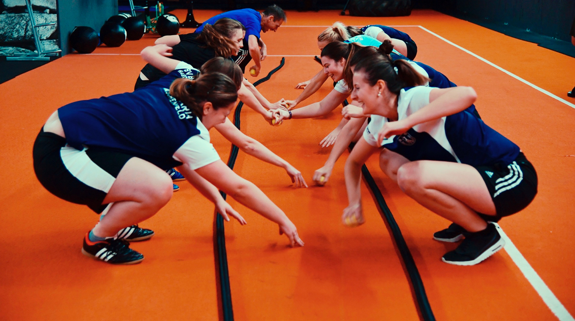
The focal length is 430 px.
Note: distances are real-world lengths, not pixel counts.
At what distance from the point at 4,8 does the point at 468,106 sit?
21.2 feet

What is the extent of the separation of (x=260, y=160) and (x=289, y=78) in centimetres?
230

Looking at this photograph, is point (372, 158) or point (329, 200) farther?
point (372, 158)

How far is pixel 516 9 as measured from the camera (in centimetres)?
919

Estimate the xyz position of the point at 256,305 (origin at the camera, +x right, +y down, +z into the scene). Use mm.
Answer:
(-122, 569, 1709)

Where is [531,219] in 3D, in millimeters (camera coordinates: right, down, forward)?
(1290, 311, 2301)

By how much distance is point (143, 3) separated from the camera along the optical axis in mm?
11656

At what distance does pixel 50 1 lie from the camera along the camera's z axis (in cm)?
588

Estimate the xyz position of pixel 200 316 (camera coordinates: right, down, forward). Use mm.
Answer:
(-332, 593, 1652)

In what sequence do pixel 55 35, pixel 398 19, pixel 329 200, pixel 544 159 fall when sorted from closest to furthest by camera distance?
pixel 329 200 → pixel 544 159 → pixel 55 35 → pixel 398 19

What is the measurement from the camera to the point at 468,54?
6484mm

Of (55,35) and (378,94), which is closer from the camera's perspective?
(378,94)

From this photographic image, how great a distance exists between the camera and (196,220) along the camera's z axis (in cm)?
231

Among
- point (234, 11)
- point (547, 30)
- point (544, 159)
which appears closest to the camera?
point (544, 159)

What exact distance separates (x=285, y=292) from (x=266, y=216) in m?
0.32

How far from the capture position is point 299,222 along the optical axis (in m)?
2.29

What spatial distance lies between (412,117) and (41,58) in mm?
5840

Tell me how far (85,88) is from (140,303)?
3549 mm

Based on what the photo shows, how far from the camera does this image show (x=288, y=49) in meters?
6.91

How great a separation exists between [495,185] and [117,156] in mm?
1532

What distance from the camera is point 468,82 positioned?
4.93 metres

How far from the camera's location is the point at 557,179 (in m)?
2.72

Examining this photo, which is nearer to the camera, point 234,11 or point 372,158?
point 372,158
